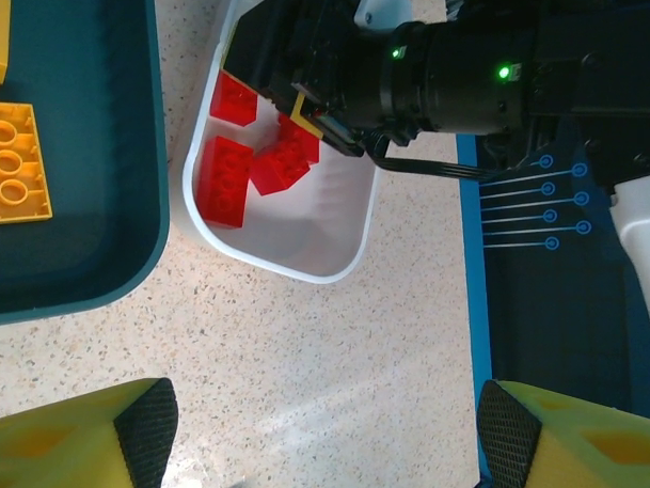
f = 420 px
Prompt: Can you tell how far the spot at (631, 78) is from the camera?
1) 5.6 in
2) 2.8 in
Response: 1

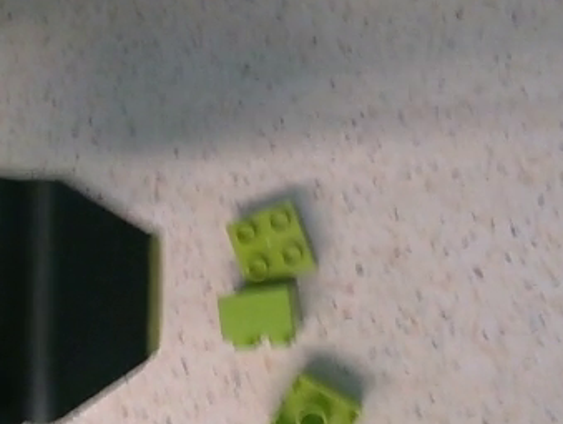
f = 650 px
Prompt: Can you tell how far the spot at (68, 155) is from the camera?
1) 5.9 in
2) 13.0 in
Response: 2

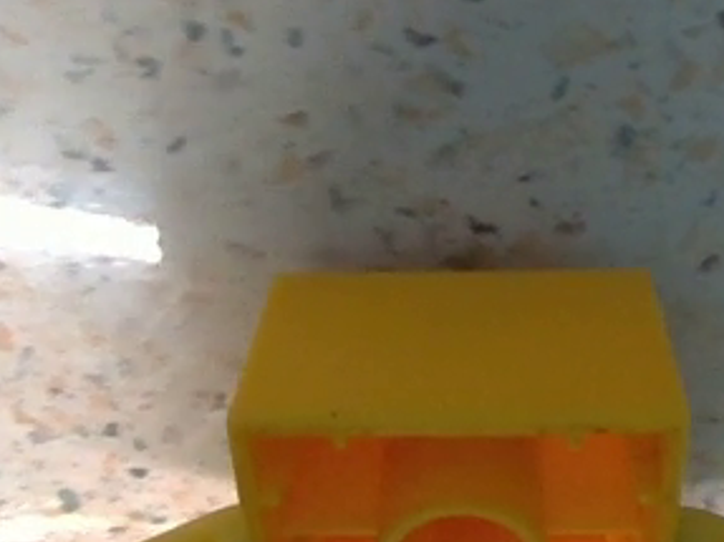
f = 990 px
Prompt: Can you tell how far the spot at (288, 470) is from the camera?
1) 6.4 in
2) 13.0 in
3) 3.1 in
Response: 3

